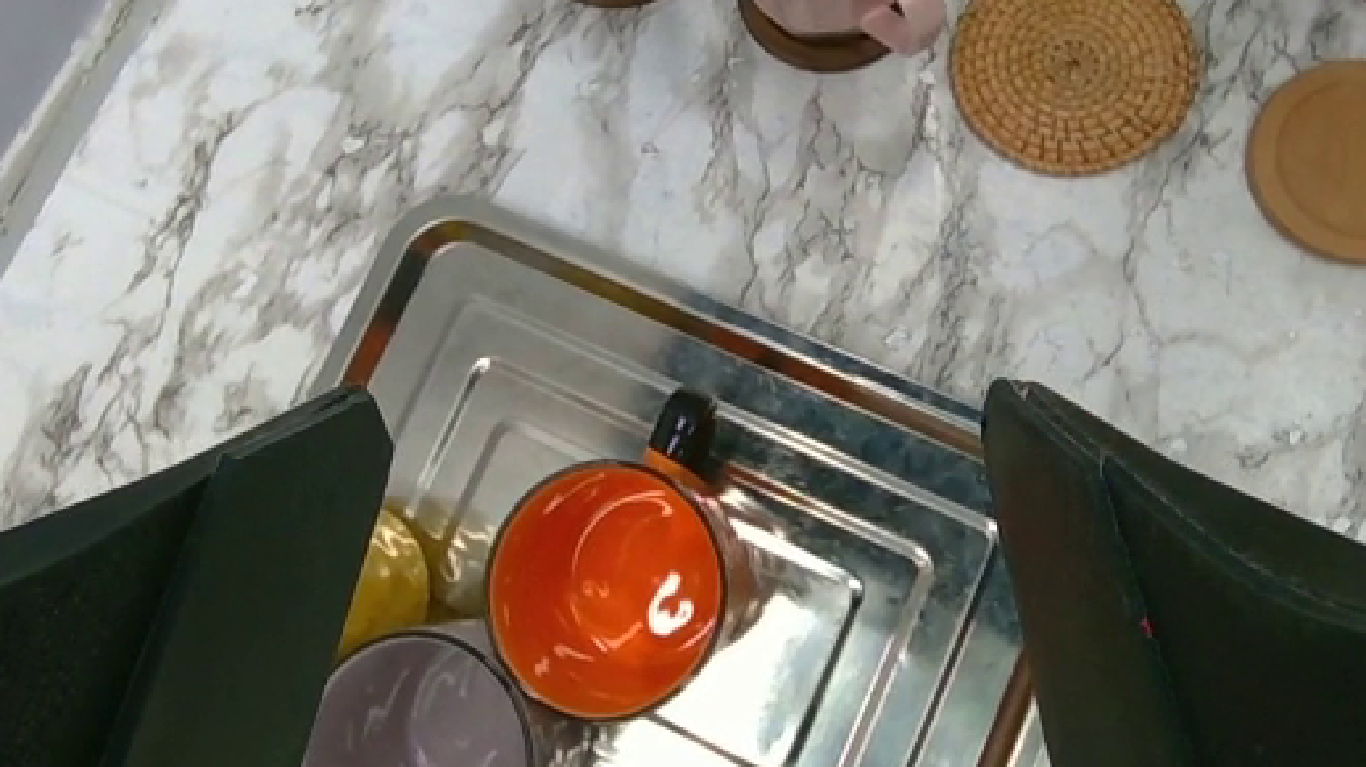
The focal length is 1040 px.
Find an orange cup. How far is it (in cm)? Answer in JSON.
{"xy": [621, 568], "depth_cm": 41.1}
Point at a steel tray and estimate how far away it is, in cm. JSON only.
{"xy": [847, 752], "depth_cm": 41.7}
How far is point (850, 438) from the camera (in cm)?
44.3
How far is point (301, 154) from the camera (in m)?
0.515
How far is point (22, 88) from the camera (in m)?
0.543
